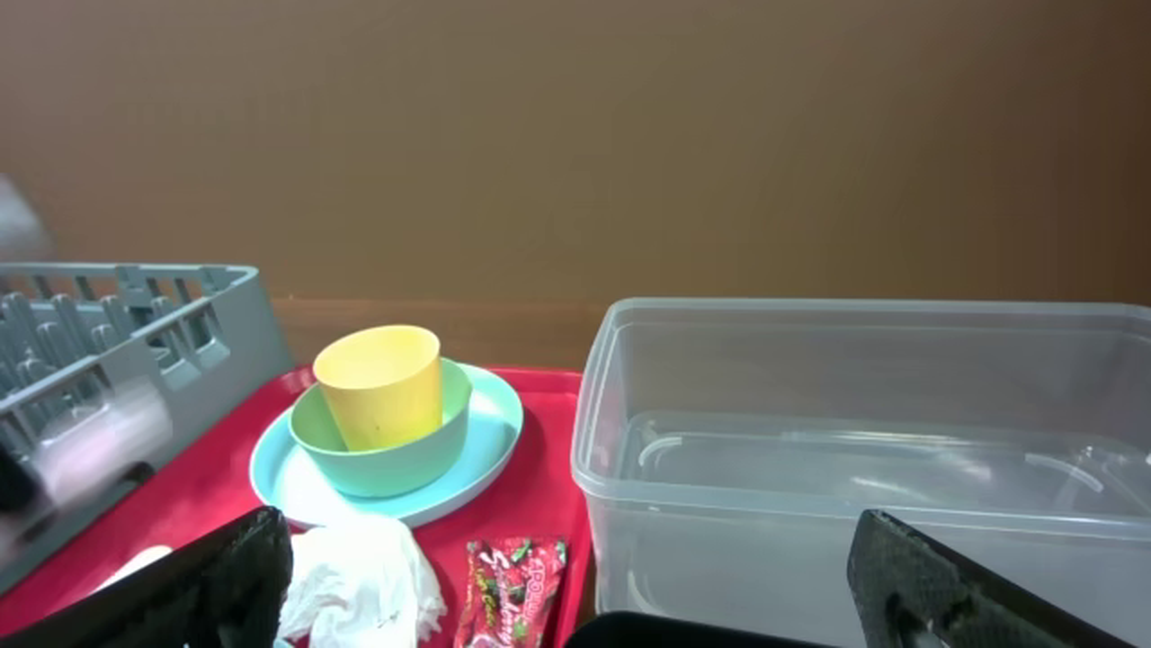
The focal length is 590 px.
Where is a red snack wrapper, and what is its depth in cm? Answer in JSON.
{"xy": [517, 566], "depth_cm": 30.7}
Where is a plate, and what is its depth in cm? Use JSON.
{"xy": [294, 488], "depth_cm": 37.8}
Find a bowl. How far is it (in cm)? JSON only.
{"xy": [389, 470], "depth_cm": 34.1}
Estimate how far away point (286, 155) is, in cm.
63.5
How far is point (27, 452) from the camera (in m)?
0.324
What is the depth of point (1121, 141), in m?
0.484
